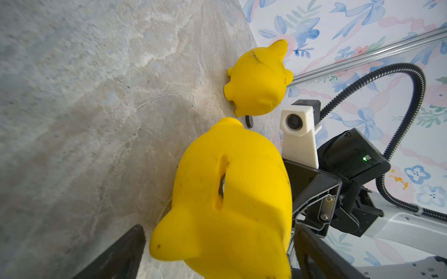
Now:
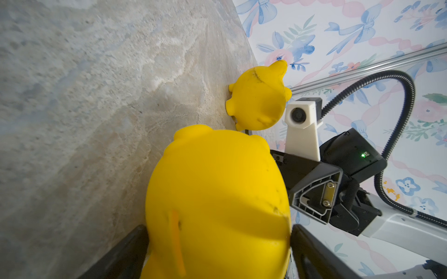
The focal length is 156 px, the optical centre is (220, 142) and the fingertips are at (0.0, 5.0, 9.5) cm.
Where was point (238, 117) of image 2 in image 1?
[237, 102]
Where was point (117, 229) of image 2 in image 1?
[104, 203]
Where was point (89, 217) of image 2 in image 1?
[73, 189]
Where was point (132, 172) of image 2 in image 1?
[120, 147]
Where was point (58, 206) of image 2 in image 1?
[37, 174]
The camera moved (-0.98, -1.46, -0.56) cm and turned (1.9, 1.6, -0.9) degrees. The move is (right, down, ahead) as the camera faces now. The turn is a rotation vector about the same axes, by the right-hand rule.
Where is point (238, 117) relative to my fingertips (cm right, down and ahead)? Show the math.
Match in image 1: (237, 102)
Lens distortion: small, but non-square pixels can throw off triangulation
Depth by eye ≈ 28.8 cm
Right of the camera ≈ 3.4 cm
Down from the camera ≈ -4.3 cm
Offset = (right, down, depth) − fingertips = (3.4, -4.3, 28.8) − (0.0, 5.0, 9.5) = (3.4, -9.3, 19.3) cm
Between the fingers? no
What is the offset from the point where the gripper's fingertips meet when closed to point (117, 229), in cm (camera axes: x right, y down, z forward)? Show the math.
Match in image 1: (104, 203)
Lens distortion: small
Without the rotation = (104, 203) rotated by (-1.9, -1.6, 0.9) degrees = (94, 209)
Parallax in x = 94 − 117 = -23 px
Pixels from centre = 94 − 220 = -126 px
Depth = (focal length × move right − pixels from centre × move ahead) / parallax = (156 × (-0.98) − (-126) × (-0.56)) / (-23) = (-152.88 − 70.56) / (-23) = -223.44 / (-23) = 9.7 cm
Right of the camera ≈ -6.4 cm
Down from the camera ≈ 5.1 cm
Offset = (right, down, depth) − fingertips = (-6.4, 5.1, 9.7) − (0.0, 5.0, 9.5) = (-6.4, 0.1, 0.2) cm
Between the fingers? no
